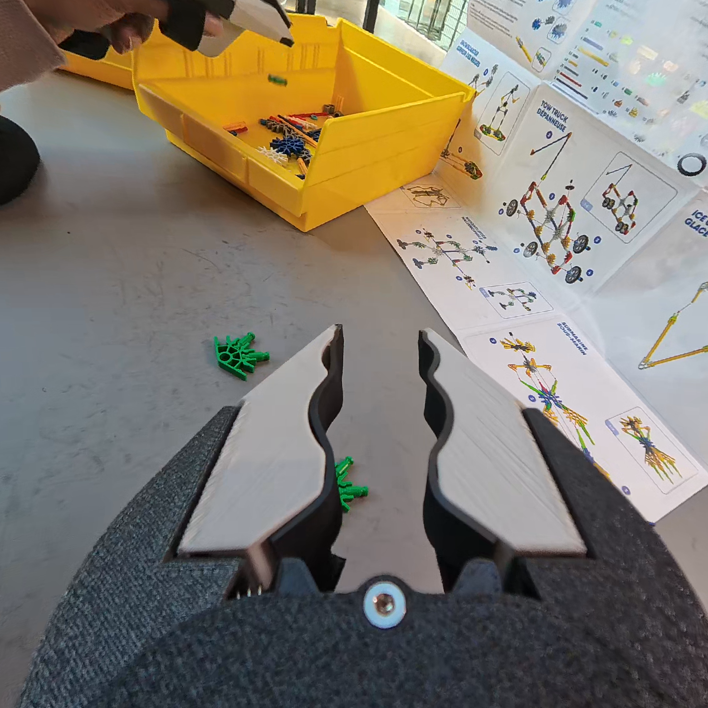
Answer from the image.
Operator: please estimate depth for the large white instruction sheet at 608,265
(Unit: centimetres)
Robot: about 33.8 centimetres
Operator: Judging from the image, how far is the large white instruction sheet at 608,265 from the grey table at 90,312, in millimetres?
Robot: about 428 millimetres
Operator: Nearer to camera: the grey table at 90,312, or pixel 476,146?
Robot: the grey table at 90,312
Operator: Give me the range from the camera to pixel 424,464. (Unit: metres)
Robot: about 0.228 metres
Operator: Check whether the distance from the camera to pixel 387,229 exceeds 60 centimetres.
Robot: no
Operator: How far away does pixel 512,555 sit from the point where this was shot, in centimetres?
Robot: about 5.9 centimetres
